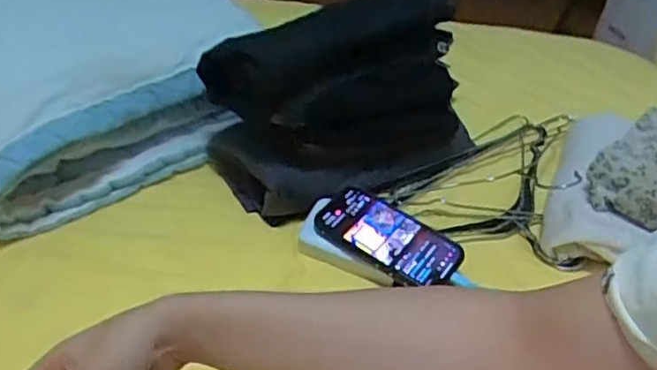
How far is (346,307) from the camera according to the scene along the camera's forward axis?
0.403m

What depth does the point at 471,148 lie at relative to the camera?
0.762 m

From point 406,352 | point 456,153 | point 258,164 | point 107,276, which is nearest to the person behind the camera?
point 406,352

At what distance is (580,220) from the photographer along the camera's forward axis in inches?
25.29

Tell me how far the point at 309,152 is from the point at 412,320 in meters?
0.300

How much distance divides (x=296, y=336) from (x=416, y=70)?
14.28 inches

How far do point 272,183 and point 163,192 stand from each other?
0.406 feet

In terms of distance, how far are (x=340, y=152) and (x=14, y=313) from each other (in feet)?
1.135

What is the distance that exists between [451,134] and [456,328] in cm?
39.5

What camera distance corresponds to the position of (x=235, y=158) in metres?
0.701

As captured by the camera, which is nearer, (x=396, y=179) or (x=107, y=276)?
(x=107, y=276)

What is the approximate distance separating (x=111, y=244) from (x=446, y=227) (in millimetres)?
356

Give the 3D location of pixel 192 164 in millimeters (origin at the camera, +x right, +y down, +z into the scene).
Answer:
(-158, -24, 718)

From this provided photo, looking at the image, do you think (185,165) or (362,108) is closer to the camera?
(362,108)

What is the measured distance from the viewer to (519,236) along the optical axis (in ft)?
2.229

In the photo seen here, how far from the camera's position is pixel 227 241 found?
65.2cm

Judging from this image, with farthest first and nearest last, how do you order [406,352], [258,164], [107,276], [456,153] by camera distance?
[456,153] > [258,164] > [107,276] > [406,352]

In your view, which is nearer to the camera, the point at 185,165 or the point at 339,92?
the point at 339,92

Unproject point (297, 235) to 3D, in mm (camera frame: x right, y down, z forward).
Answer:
(-33, 54, 653)

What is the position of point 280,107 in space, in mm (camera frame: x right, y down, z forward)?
(-49, -79, 623)

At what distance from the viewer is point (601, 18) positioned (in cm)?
156.4

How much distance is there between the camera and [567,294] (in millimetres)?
355

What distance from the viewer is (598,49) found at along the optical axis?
2.988ft
